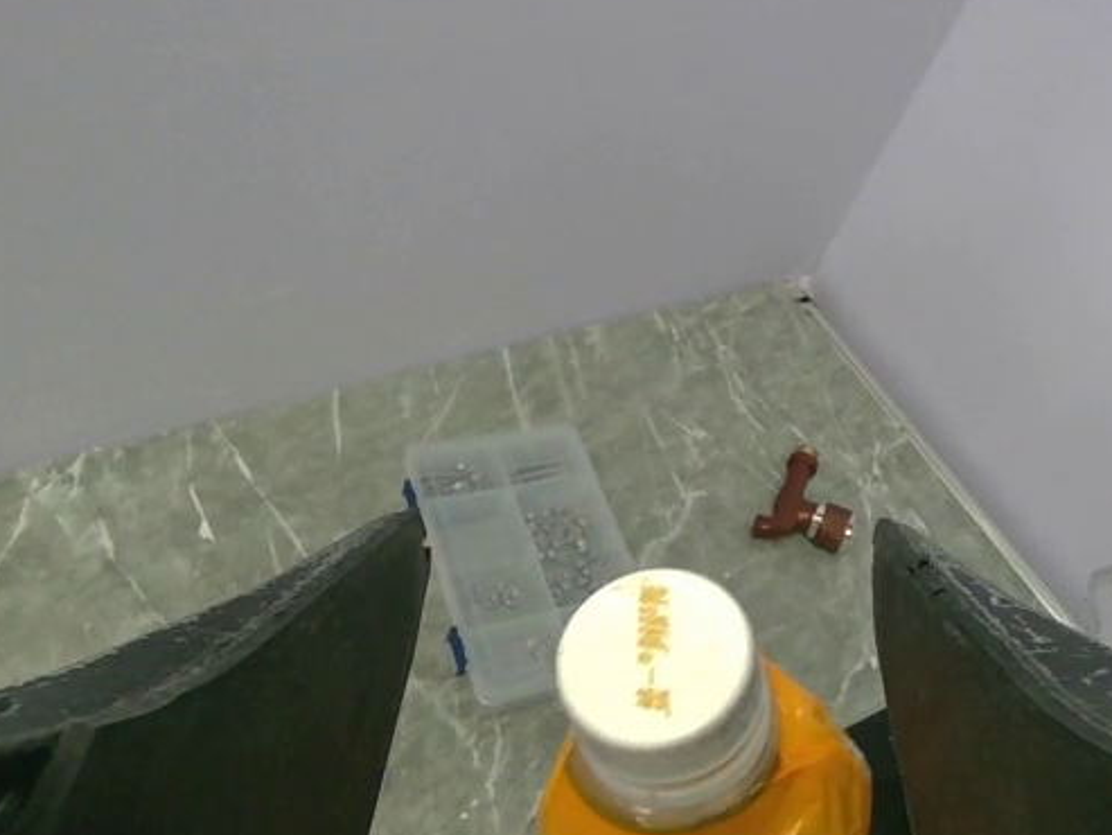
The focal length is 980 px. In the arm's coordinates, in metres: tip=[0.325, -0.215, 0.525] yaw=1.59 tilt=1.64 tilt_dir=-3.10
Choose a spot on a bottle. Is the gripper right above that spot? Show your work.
Bottle: pixel (707, 795)
Where the gripper would land: (640, 551)
Gap right in the image: about 0.016 m
Gap up in the image: about -0.029 m
Image right, in the arm's axes = (cos(yaw), sin(yaw)) = (cos(1.59), sin(1.59)) = (-0.019, 1.000)
Image up, in the arm's axes = (-sin(yaw), cos(yaw)) = (-1.000, -0.019)
Move = gap right * image right + gap up * image up = 0.016 * (-0.019, 1.000) + (-0.029) * (-1.000, -0.019) = (0.029, 0.017) m
Target = tip + move = (0.325, -0.215) + (0.029, 0.017) = (0.354, -0.198) m
Length of the move = sqrt(0.029^2 + 0.017^2) = 0.034 m
Lined up (within 0.02 m)? 0.034 >= 0.02, so no
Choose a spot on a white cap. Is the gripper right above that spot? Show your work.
White cap: pixel (659, 664)
Where the gripper would land: (640, 551)
Gap right in the image: about 0.004 m
Gap up in the image: about -0.018 m
Image right, in the arm's axes = (cos(yaw), sin(yaw)) = (cos(1.59), sin(1.59)) = (-0.019, 1.000)
Image up, in the arm's axes = (-sin(yaw), cos(yaw)) = (-1.000, -0.019)
Move = gap right * image right + gap up * image up = 0.004 * (-0.019, 1.000) + (-0.018) * (-1.000, -0.019) = (0.018, 0.004) m
Target = tip + move = (0.325, -0.215) + (0.018, 0.004) = (0.343, -0.211) m
Length of the move = sqrt(0.018^2 + 0.004^2) = 0.018 m
Lined up (within 0.02 m)? 0.018 < 0.02, so yes
